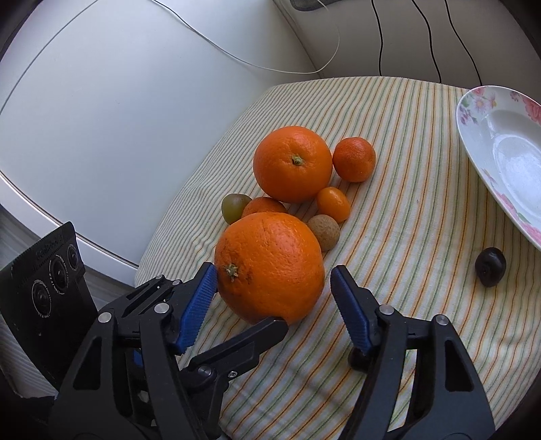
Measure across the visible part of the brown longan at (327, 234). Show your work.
Physical span ≈ 2.4 cm
Endpoints: (317, 215), (334, 246)
Span in the image = sqrt((334 - 317)^2 + (246 - 215)^2) = 35 px
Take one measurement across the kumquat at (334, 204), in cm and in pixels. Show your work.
Physical span ≈ 2.7 cm
Endpoints: (316, 196), (350, 211)
Span in the image = sqrt((350 - 316)^2 + (211 - 196)^2) = 37 px
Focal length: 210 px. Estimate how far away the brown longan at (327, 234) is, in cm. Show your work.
Distance = focal length * physical span / span in the image = 210 * 2.4 / 35 = 14.4 cm
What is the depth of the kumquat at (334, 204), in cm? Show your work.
Distance = focal length * physical span / span in the image = 210 * 2.7 / 37 = 15.3 cm
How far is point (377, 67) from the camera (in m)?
0.31
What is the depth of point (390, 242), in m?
0.12
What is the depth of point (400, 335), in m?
0.05
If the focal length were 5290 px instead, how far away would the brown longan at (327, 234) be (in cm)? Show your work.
Distance = focal length * physical span / span in the image = 5290 * 2.4 / 35 = 362.7 cm
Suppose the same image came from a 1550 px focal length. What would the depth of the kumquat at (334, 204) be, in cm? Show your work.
Distance = focal length * physical span / span in the image = 1550 * 2.7 / 37 = 113.1 cm
